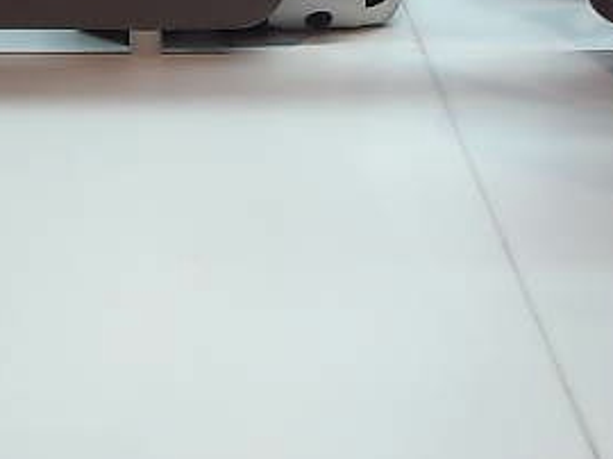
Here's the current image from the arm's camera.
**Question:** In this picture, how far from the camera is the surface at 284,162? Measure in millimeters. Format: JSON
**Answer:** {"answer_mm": 586}

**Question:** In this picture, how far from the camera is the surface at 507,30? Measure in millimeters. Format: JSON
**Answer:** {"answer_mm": 827}

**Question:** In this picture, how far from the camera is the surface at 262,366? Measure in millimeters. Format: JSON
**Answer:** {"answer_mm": 403}

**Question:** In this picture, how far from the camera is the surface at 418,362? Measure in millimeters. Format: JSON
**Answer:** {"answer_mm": 412}

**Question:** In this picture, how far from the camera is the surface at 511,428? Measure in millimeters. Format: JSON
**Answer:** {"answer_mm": 378}

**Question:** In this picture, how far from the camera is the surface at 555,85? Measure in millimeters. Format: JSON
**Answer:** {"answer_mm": 713}

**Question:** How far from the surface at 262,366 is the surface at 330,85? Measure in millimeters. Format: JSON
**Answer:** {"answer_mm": 338}

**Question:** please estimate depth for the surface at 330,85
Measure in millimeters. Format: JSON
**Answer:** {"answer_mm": 704}

